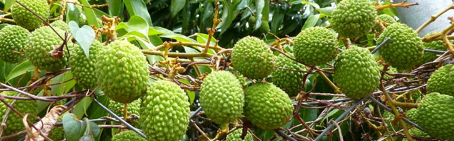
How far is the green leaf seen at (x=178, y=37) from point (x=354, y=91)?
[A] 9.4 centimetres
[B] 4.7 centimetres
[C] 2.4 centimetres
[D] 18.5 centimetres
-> D
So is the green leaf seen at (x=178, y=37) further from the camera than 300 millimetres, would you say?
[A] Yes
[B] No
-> A
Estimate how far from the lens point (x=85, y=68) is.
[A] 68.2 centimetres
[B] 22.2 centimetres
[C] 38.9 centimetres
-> C
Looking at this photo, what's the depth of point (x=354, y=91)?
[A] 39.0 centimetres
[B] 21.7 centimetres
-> A
